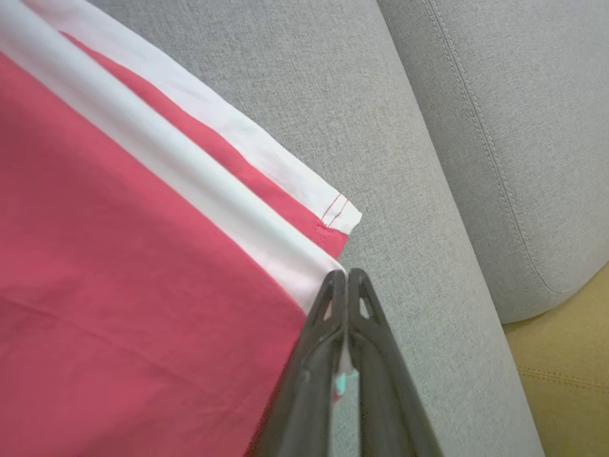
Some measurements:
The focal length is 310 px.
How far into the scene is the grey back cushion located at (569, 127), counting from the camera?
The grey back cushion located at (569, 127) sits about 35.3 cm away.
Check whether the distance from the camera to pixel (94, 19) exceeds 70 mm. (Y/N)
Y
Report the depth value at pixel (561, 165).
I'd say 34.0 cm.
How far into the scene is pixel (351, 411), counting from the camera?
The depth is 15.6 cm.
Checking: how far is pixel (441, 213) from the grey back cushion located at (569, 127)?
My estimate is 26.9 cm.
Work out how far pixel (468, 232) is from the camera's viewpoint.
Somewhere near 35.7 cm.
